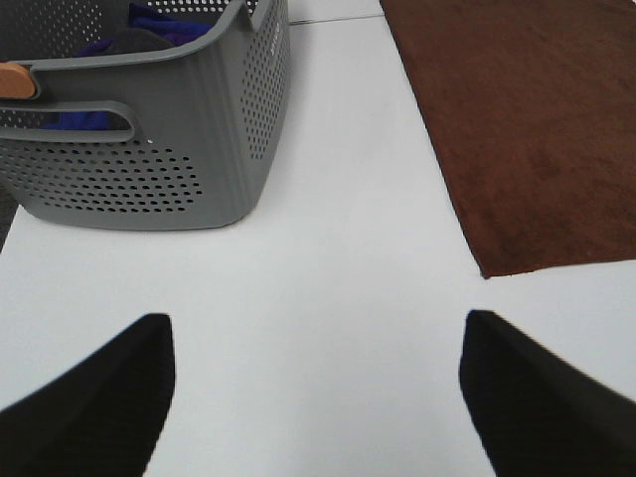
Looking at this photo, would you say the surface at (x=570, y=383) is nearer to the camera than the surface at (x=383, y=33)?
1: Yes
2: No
1

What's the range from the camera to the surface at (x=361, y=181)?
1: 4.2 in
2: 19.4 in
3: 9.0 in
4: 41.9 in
2

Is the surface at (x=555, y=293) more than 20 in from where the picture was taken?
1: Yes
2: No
2

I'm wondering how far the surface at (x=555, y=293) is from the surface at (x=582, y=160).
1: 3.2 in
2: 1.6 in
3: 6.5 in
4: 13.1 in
3

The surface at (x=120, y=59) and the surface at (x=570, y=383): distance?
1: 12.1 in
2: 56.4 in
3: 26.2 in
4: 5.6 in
1

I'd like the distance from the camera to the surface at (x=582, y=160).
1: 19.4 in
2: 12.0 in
1

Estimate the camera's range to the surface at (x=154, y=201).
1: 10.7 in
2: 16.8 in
2

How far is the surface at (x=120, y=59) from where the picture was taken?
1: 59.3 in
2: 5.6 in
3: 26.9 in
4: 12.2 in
4

